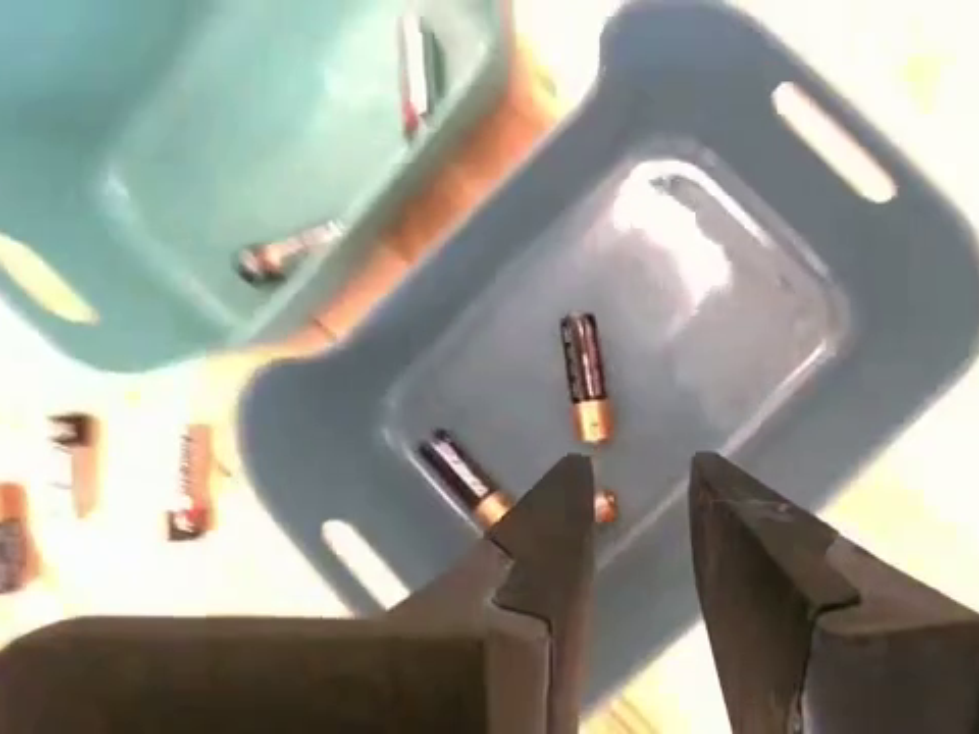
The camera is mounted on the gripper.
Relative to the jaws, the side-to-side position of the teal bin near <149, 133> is eight inches to the left.
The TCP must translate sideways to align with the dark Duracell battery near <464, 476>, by two inches to the left.
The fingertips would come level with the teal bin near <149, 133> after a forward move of eight inches.
